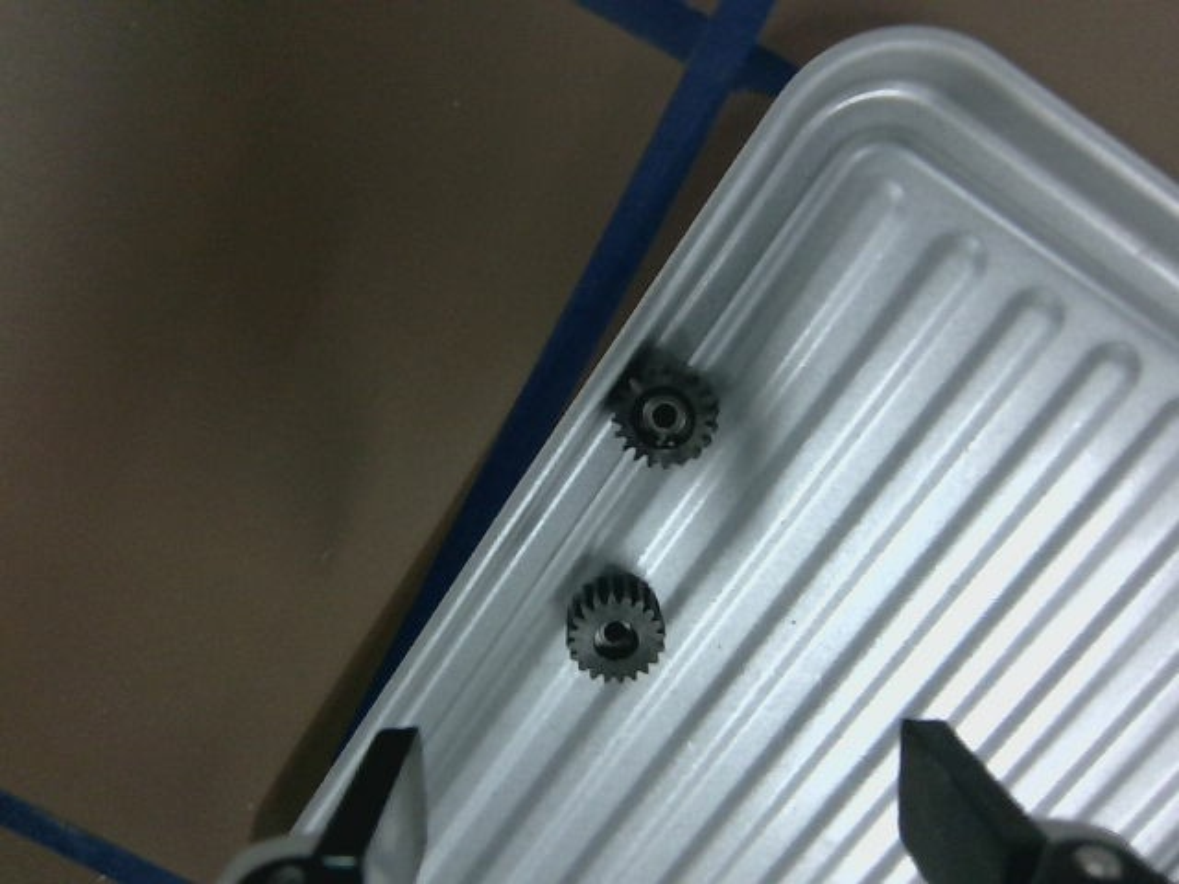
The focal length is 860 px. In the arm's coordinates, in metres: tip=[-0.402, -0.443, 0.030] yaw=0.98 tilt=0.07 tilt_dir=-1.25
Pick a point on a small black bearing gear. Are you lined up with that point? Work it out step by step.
Small black bearing gear: pixel (616, 630)
Going straight down, the gripper lands at: (651, 664)
Error right in the picture ≈ -0.008 m
Error up in the picture ≈ 0.012 m
Picture right, in the arm's axes = (cos(yaw), sin(yaw)) = (cos(0.98), sin(0.98)) = (0.557, 0.830)
Picture up, in the arm's axes = (-sin(yaw), cos(yaw)) = (-0.830, 0.557)
Move = error right · picture right + error up · picture up = -0.008 · (0.557, 0.830) + 0.012 · (-0.830, 0.557) = (-0.014, 0.000) m
New position = tip + move = (-0.402, -0.443) + (-0.014, 0.000) = (-0.416, -0.443) m
Distance to move = √((-0.014)² + 0.000²) = 0.014 m
Lined up (within 0.02 m)? 0.014 < 0.02, so yes
